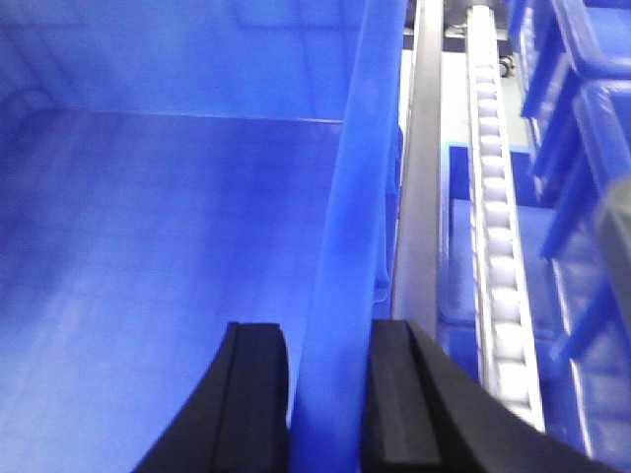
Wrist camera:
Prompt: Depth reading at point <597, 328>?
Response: 0.330 m

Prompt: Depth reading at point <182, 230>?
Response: 0.331 m

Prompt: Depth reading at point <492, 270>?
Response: 0.444 m

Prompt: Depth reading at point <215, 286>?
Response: 0.305 m

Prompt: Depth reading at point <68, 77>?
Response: 0.372 m

